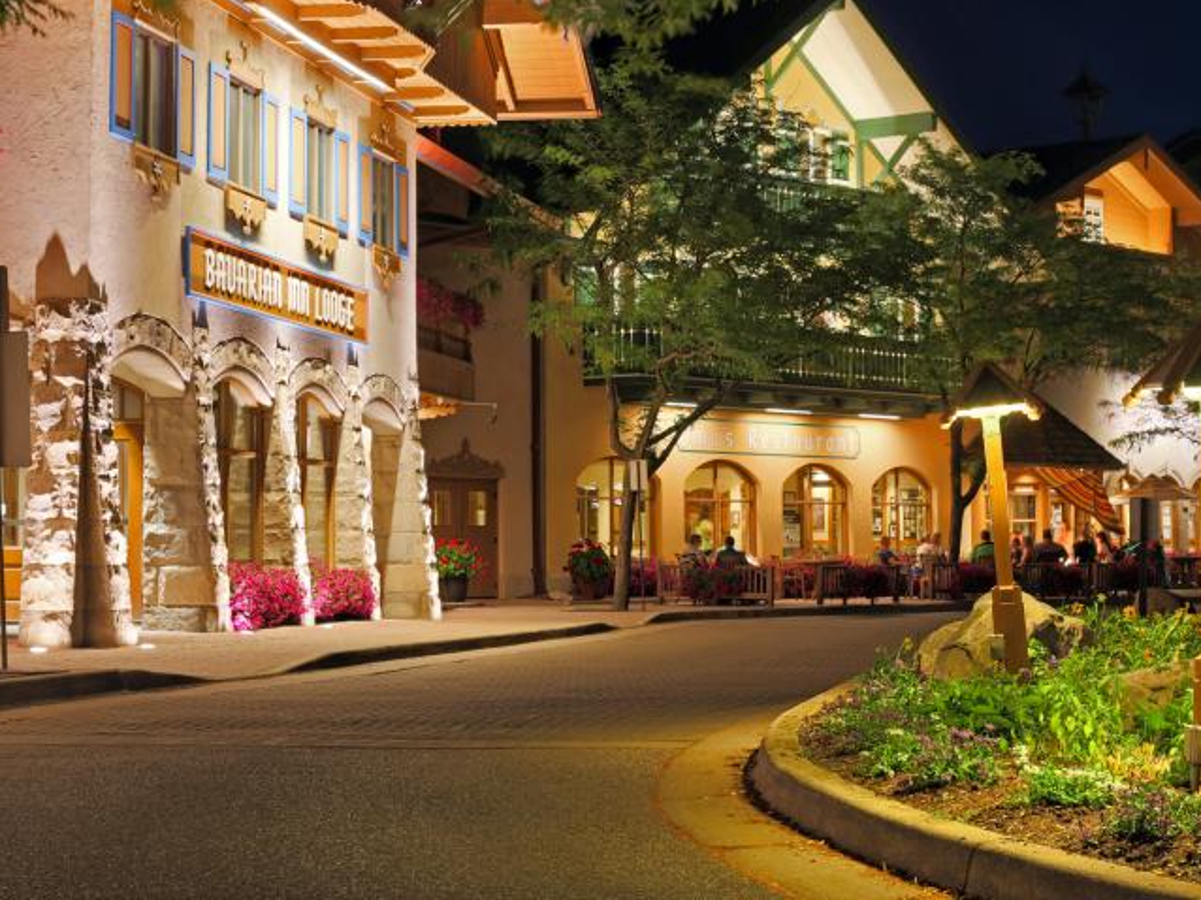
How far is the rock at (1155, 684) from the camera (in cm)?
1190.6
